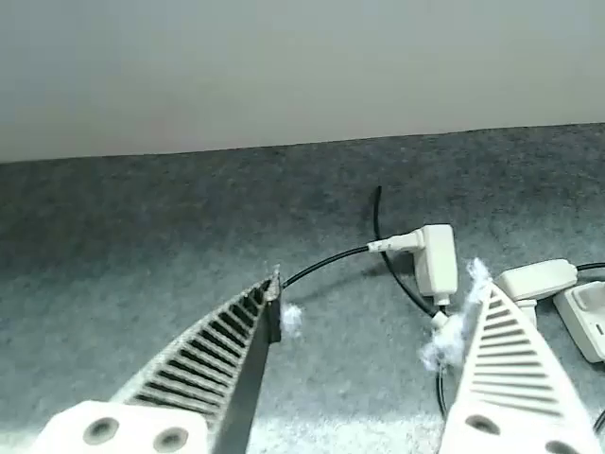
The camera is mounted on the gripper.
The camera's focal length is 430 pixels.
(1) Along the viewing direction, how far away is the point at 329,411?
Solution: 28.0 centimeters
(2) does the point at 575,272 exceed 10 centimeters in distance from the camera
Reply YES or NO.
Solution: YES
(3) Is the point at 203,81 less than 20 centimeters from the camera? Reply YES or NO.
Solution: NO
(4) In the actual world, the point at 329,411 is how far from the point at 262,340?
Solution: 19.1 centimeters
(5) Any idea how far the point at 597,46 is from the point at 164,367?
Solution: 35.7 centimeters
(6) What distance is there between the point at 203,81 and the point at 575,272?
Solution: 29.6 centimeters
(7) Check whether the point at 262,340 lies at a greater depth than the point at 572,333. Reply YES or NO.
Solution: NO
